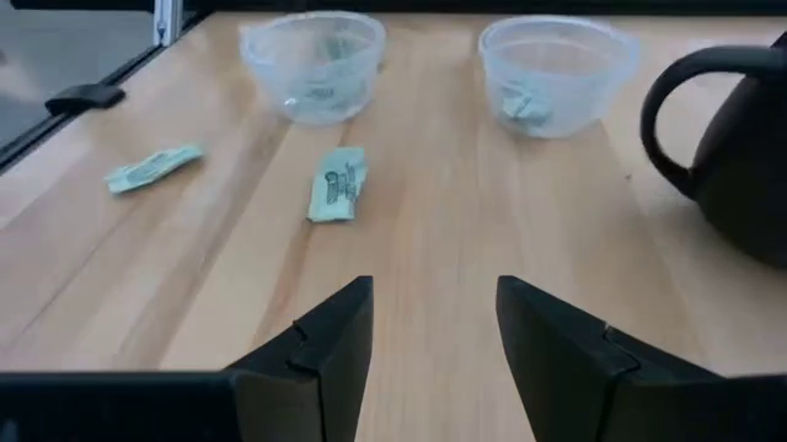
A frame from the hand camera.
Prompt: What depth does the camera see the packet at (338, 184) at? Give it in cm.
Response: ~24.7 centimetres

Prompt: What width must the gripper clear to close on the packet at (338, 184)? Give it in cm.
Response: ~3.3 centimetres

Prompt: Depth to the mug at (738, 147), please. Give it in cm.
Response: ~17.7 centimetres

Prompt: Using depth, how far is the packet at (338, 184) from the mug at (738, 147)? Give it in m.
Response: ~0.202 metres

